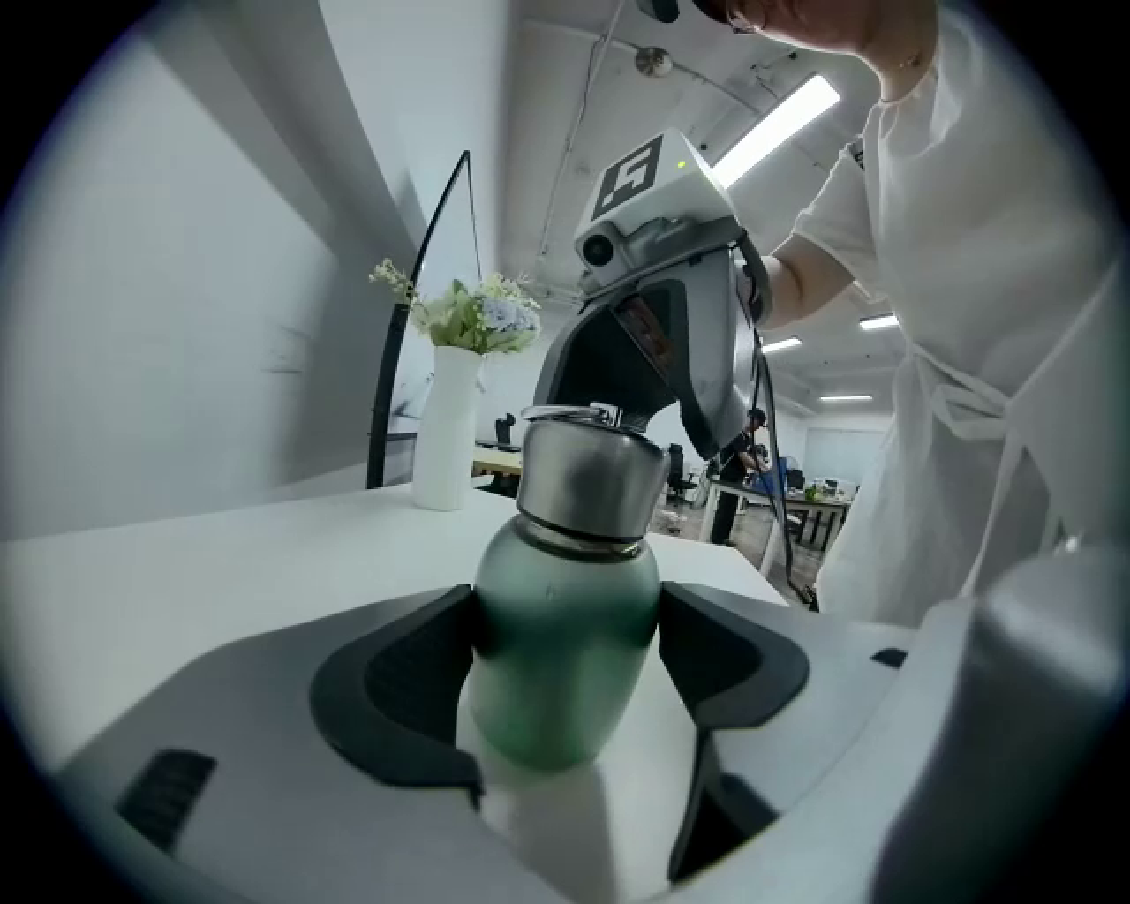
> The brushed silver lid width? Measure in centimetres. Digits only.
5.2
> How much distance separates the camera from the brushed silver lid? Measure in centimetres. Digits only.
8.8
